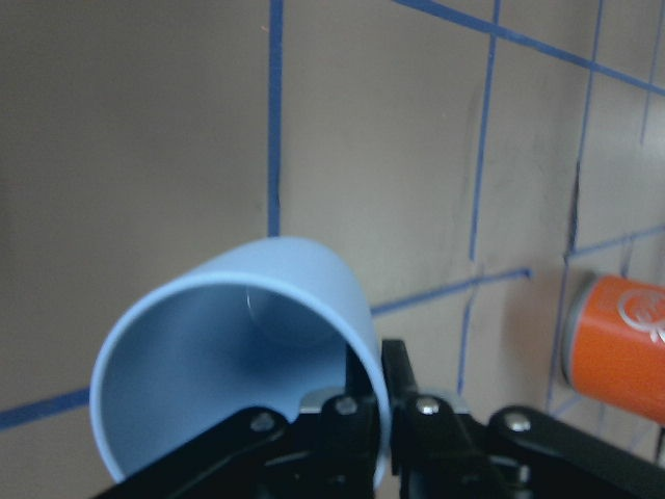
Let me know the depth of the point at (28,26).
It's 21.1cm away.
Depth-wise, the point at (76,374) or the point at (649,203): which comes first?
Going with the point at (76,374).
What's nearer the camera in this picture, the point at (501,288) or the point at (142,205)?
The point at (142,205), I think.
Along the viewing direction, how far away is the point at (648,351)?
60.5cm.
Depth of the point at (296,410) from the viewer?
18.8cm from the camera.
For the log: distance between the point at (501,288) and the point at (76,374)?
It's about 43.4cm.
